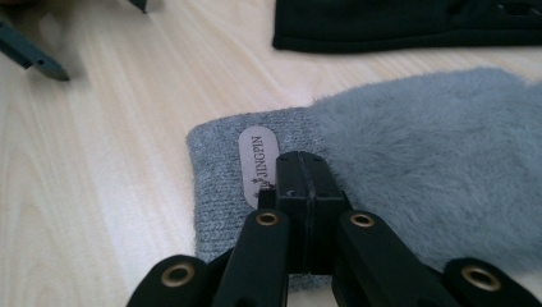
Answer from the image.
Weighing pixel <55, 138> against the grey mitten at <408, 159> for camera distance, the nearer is the grey mitten at <408, 159>.
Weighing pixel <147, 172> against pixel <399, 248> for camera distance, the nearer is pixel <399, 248>.
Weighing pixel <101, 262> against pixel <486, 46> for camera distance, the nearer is pixel <101, 262>.
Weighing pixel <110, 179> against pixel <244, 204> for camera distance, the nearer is pixel <244, 204>.
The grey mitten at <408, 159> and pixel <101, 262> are 15.6 cm apart.
